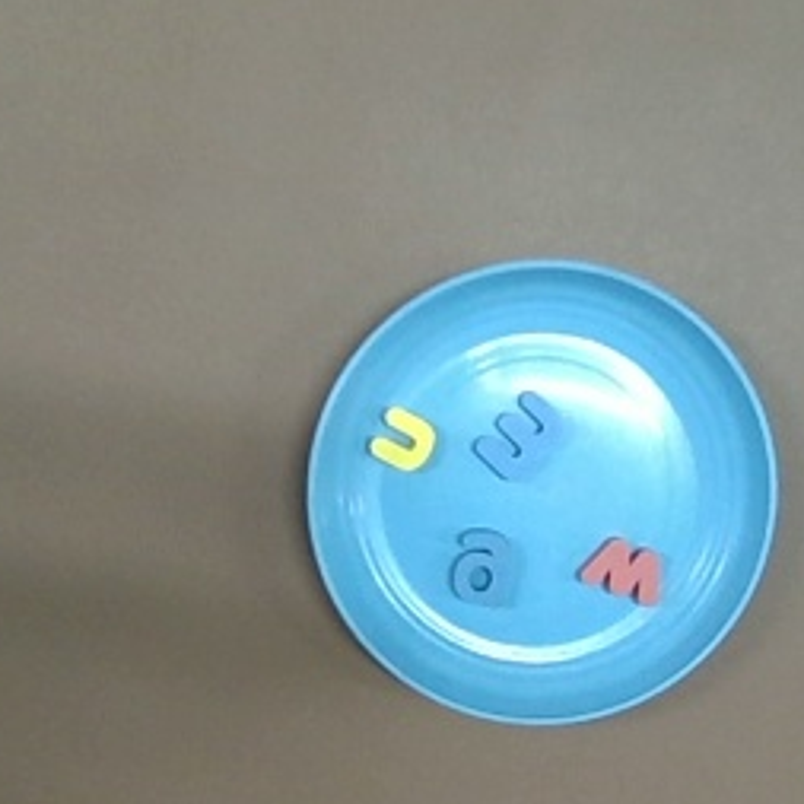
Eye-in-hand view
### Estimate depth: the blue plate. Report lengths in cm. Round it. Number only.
53

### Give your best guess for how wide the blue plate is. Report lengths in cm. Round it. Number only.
20

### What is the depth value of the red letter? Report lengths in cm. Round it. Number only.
54

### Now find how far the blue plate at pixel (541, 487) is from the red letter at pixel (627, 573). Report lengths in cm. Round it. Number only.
5

